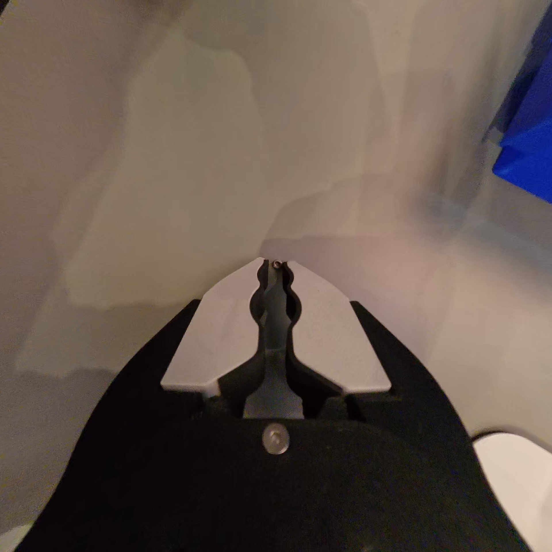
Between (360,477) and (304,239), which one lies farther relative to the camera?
(304,239)

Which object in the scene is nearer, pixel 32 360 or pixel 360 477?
pixel 360 477

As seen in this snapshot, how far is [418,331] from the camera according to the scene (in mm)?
148

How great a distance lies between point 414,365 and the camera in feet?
0.230

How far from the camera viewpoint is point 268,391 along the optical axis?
14.8 centimetres

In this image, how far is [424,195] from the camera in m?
0.148

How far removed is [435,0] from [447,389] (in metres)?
0.248

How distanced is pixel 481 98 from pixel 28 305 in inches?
12.54

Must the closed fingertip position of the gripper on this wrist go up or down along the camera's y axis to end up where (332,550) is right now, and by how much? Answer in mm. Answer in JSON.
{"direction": "down", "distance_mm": 51}

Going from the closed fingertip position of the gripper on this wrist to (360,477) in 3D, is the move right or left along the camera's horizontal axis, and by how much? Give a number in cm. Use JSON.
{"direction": "right", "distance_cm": 1.6}

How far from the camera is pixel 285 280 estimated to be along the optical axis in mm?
123

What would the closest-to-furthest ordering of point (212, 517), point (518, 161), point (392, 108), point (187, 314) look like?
point (212, 517)
point (187, 314)
point (518, 161)
point (392, 108)

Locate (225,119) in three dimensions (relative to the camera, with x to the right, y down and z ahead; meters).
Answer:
(-0.032, -0.100, 0.148)

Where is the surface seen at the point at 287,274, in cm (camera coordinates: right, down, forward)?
(0.6, -0.1, 12.1)

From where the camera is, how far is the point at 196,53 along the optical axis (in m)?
0.148

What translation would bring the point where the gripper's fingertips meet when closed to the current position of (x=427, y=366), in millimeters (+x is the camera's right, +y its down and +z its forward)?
(97, 65, 3)

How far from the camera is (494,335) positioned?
0.148 m

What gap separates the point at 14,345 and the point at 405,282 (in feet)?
0.831

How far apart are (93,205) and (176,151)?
0.063 metres

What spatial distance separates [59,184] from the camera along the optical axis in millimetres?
148

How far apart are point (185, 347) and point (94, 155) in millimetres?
151

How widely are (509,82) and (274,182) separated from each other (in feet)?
0.533

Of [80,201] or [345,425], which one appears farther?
[80,201]

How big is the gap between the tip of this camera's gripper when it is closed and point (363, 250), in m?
0.057

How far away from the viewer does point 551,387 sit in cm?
14.7

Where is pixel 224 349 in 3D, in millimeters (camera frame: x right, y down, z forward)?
(-17, 24, 75)

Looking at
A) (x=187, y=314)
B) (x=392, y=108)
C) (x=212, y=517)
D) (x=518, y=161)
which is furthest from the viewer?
(x=392, y=108)
